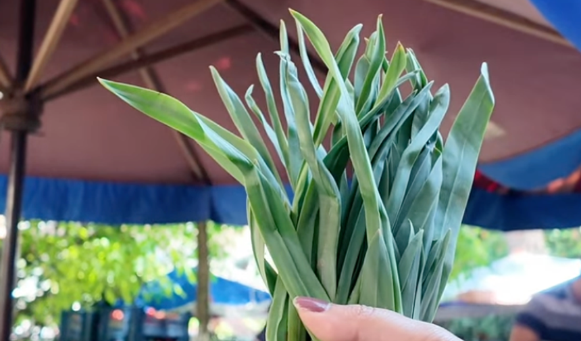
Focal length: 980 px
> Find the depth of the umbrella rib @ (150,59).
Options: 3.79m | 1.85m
3.79m
